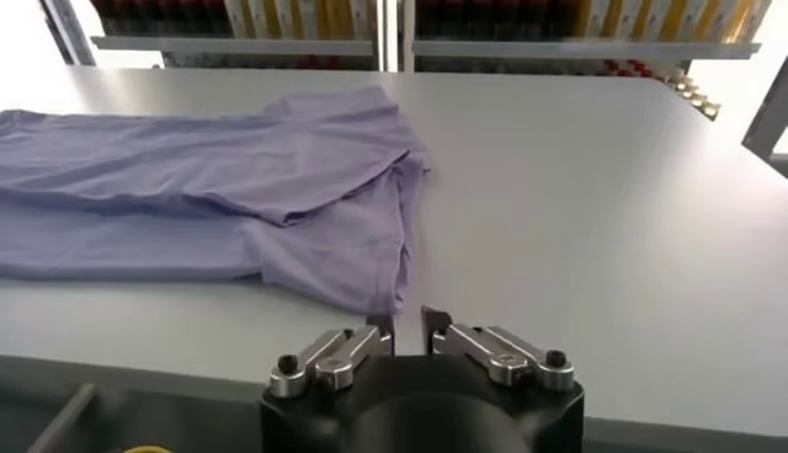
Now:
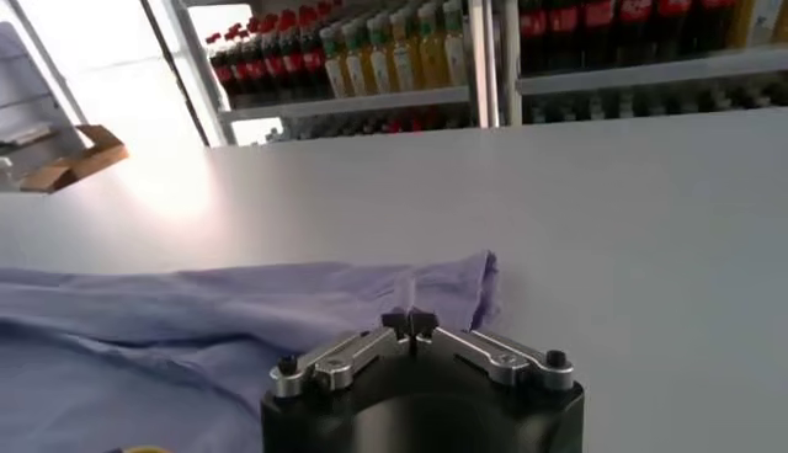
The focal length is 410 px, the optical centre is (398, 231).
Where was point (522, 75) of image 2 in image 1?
[417, 37]
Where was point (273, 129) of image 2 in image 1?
[155, 65]
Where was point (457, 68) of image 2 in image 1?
[360, 22]
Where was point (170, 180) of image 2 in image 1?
[66, 95]
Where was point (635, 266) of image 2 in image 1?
[506, 166]
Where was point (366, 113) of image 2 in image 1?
[264, 58]
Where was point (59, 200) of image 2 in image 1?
out of view
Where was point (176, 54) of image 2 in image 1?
out of view
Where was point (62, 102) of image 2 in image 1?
out of view
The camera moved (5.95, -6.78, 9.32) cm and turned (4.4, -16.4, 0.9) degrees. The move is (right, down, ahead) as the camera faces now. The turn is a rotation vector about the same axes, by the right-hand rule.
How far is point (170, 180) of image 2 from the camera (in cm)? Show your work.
Match in image 1: (66, 95)
Lens distortion: small
Corrected for the turn = (66, 95) rotated by (-4.4, 16.4, -0.9) degrees = (230, 151)
Disparity in x = 230 - 170 = 60 px
Pixels from centre = 230 - 398 = -168 px
Depth = (focal length * move right - pixels from centre * move ahead) / disparity = (410 * 5.95 - (-168) * 9.32) / 60 = (2439.5 - (-1565.76)) / 60 = 4005.26 / 60 = 66.8 cm
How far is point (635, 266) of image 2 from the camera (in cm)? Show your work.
Match in image 1: (506, 166)
Lens distortion: small
Corrected for the turn = (506, 166) rotated by (-4.4, 16.4, -0.9) degrees = (643, 189)
Disparity in y = 189 - 266 = -77 px
Pixels from centre = 189 - 231 = -42 px
Depth = (focal length * move down - pixels from centre * move ahead) / disparity = (410 * (-6.78) - (-42) * 9.32) / (-77) = (-2779.8 - (-391.44)) / (-77) = -2388.36 / (-77) = 31.0 cm
